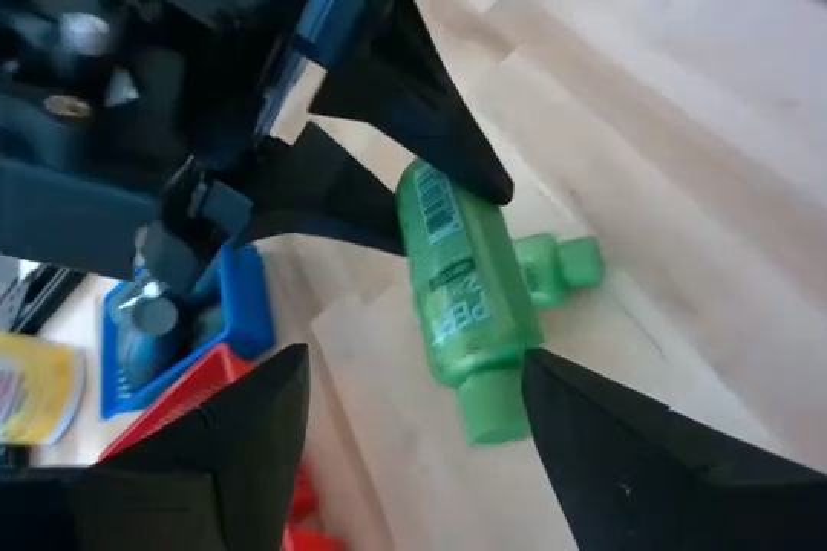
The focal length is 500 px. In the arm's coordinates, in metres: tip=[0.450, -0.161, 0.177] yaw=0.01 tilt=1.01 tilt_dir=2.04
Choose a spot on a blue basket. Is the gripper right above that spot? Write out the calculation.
Blue basket: pixel (247, 334)
Where the gripper would land: (482, 401)
Error right in the picture ≈ -0.191 m
Error up in the picture ≈ 0.093 m
Picture right, in the arm's axes = (cos(yaw), sin(yaw)) = (cos(0.01), sin(0.01)) = (1.000, 0.010)
Picture up, in the arm's axes = (-sin(yaw), cos(yaw)) = (-0.010, 1.000)
Move = error right × picture right + error up × picture up = -0.191 × (1.000, 0.010) + 0.093 × (-0.010, 1.000) = (-0.192, 0.091) m
Goal = tip + move = (0.450, -0.161) + (-0.192, 0.091) = (0.258, -0.070) m
Distance to move = √((-0.192)² + 0.091²) = 0.212 m
Lined up (within 0.02 m)? 0.212 ≥ 0.02, so no
